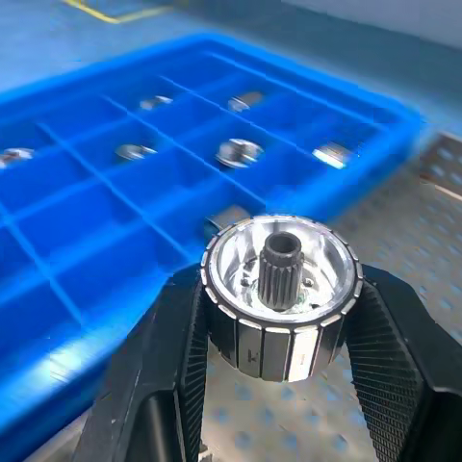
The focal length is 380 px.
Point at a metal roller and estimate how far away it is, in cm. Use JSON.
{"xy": [280, 297], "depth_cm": 8.0}
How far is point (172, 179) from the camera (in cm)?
27.2
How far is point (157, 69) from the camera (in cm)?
33.7
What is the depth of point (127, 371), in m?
0.061
